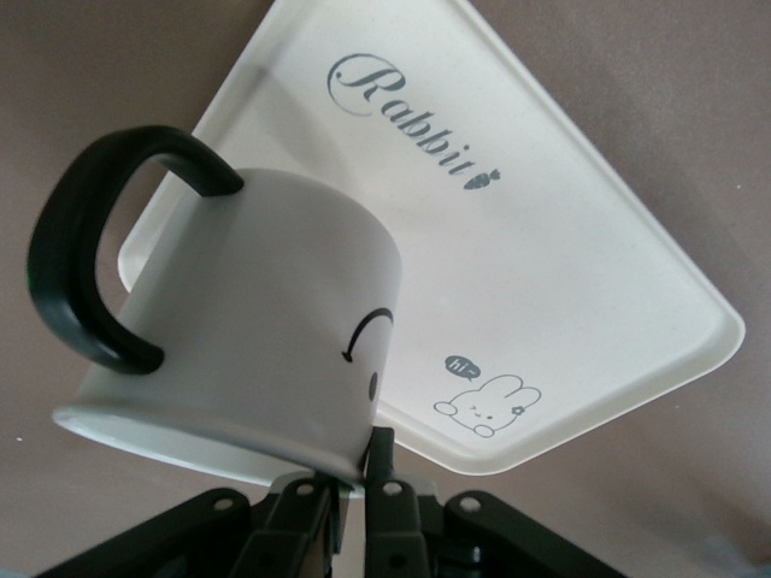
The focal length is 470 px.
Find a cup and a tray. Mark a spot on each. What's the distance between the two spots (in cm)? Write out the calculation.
Cup: pixel (239, 360), depth ≈ 11.9 cm
Tray: pixel (552, 312), depth ≈ 26.7 cm
Difference across the image ≈ 13.2 cm
Depth difference = 26.7 - 11.9 = 14.8 cm
Distance = √(difference across the image² + depth difference²) = √(13.2² + 14.8²) = 19.8 cm
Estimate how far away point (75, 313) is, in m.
0.09
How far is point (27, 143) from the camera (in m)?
0.21
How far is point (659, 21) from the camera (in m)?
0.18
